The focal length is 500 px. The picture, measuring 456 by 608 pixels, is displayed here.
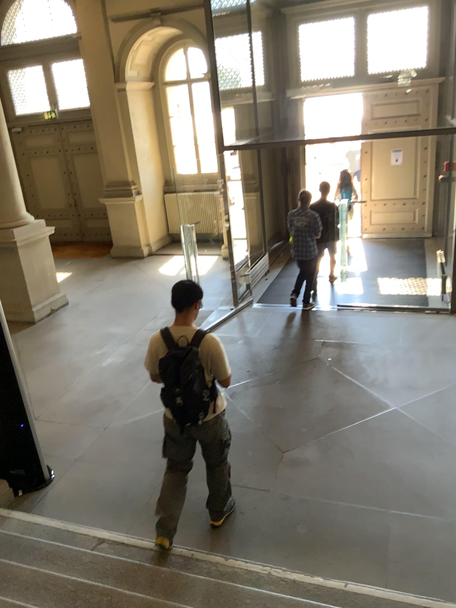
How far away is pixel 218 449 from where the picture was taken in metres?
3.46

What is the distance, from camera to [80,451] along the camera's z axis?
14.9 ft

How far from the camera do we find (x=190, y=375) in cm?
297

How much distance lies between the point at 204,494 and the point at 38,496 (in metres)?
1.32

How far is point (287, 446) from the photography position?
14.4ft

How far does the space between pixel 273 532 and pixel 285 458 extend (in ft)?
2.60

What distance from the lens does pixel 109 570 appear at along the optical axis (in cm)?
295

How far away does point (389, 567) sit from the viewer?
3.14m

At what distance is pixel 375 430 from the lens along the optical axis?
4.46 metres

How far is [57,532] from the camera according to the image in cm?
341

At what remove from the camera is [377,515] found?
141 inches

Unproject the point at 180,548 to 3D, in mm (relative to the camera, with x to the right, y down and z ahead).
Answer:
(-302, 1634, 3283)

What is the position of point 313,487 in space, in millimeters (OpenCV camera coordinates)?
(669, 1465, 3902)

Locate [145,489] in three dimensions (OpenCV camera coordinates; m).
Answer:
(-0.67, 1.56, 4.10)
